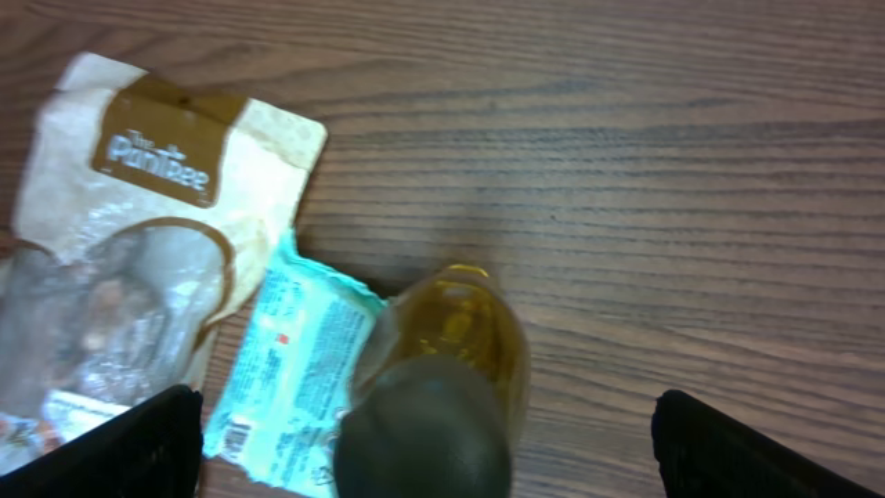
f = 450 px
**At what distance from the camera does the bottle at pixel (432, 426) appear (inches)? Roughly is fine. Spell it out.**
Three inches.

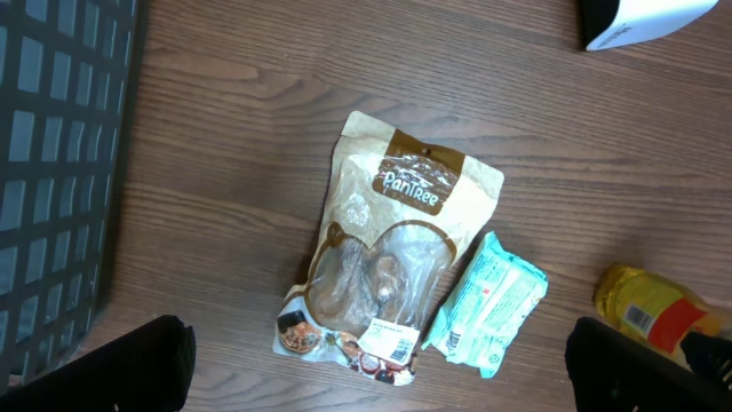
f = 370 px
**At what distance from the camera does the teal packet at pixel (496, 295) appear (inches)? Roughly is fine. Spell it out.**
Thirteen inches.

